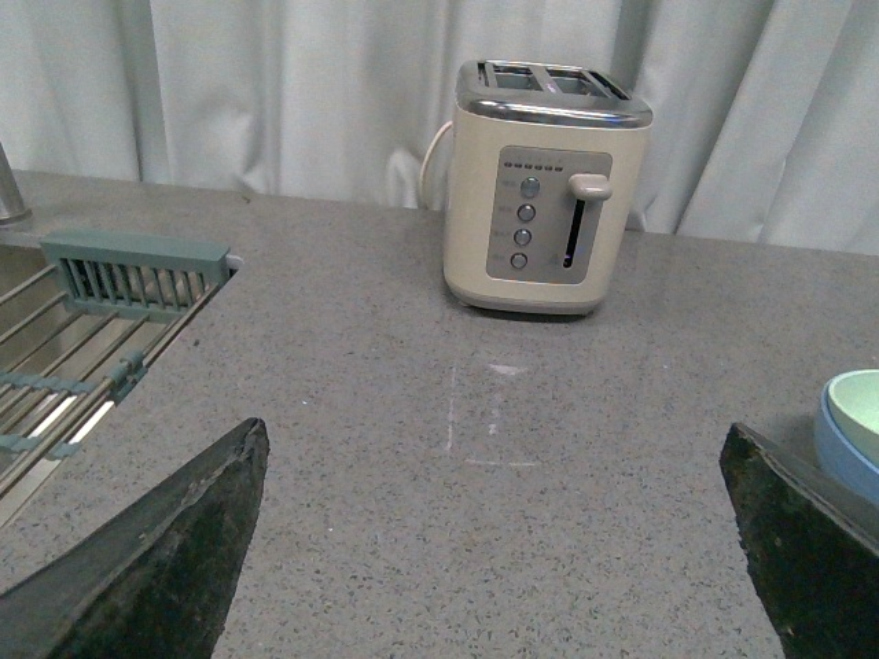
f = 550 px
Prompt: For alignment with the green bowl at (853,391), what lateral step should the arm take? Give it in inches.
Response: 10.7 to the right

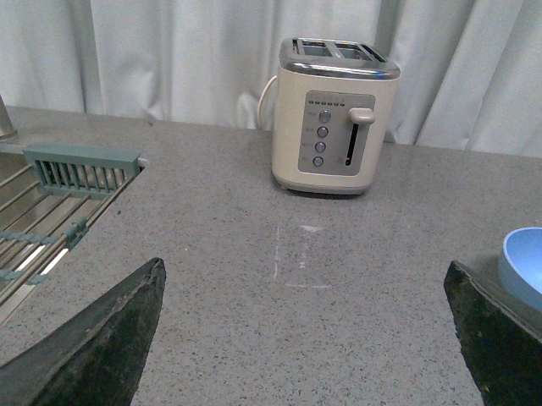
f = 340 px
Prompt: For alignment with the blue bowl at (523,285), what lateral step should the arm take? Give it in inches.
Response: 8.7 to the right

